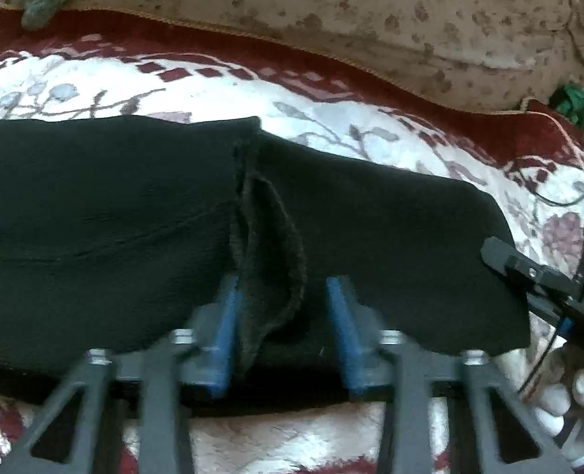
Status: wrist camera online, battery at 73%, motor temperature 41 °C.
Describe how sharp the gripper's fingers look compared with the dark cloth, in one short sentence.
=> The gripper's fingers look blurrier than the dark cloth.
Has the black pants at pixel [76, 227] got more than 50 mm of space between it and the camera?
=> yes
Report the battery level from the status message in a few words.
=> 73%
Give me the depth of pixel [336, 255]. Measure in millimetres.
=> 133
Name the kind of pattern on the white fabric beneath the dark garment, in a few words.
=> floral print with leafy stems
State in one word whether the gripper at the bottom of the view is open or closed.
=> Open
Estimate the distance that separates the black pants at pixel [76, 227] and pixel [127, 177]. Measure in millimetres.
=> 35
